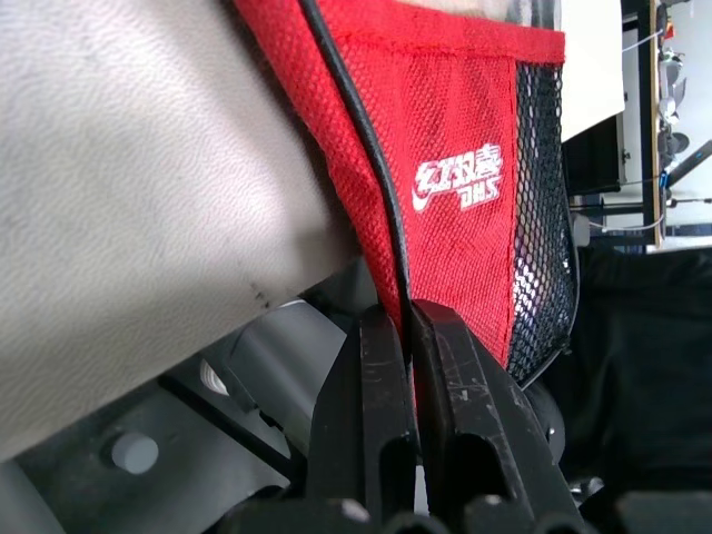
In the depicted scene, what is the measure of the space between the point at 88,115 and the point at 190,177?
18mm

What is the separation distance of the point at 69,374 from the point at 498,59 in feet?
0.47

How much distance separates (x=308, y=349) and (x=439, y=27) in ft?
0.86

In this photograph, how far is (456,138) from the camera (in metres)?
0.12

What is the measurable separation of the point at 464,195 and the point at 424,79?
1.43 inches

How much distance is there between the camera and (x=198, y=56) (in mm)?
76

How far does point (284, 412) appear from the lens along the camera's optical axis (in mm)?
332

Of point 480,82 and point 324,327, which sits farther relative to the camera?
point 324,327

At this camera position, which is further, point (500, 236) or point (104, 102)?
point (500, 236)

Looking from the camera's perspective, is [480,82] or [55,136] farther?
[480,82]

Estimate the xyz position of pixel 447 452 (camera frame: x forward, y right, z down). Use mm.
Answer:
(61, 13, 26)

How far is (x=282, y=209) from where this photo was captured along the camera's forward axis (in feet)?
0.30

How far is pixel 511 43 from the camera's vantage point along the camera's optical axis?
14.5 centimetres

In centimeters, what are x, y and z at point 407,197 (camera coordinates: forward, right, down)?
(10.9, 1.3, -1.8)

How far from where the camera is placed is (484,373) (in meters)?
0.07

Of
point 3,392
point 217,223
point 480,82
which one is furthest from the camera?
point 480,82

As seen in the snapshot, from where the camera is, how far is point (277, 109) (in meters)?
0.09

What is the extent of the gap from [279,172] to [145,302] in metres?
0.04

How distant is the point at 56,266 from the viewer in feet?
0.21

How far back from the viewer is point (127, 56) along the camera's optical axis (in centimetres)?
6.9

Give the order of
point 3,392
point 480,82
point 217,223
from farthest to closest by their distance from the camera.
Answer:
point 480,82 > point 217,223 > point 3,392

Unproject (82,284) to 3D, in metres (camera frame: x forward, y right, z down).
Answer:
(0.068, -0.043, 0.002)

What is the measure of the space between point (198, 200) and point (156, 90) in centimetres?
1.9
